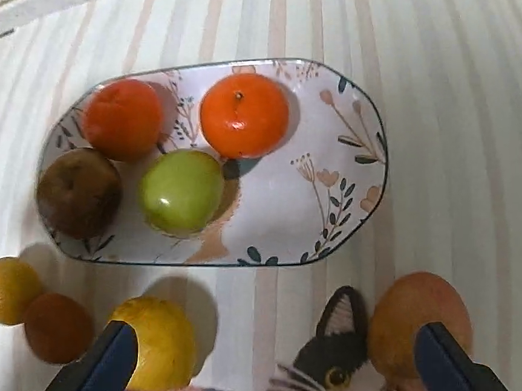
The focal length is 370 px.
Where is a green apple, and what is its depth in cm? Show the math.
Location: (181, 192)
Endpoints: (166, 233), (194, 150)
Span in pixels = √((194 − 166)² + (233 − 150)²) = 88 px
Real span ≈ 5.6 cm
Distance = focal length × real span ÷ span in pixels = 370 × 5.6 ÷ 88 = 23.5 cm
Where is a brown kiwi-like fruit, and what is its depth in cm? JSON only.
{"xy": [80, 190], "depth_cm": 22.7}
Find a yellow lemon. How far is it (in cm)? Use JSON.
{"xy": [164, 331], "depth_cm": 20.8}
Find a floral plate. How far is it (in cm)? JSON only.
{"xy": [295, 203], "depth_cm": 26.4}
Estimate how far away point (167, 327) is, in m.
0.21
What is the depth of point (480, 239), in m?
0.25
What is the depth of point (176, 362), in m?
0.21
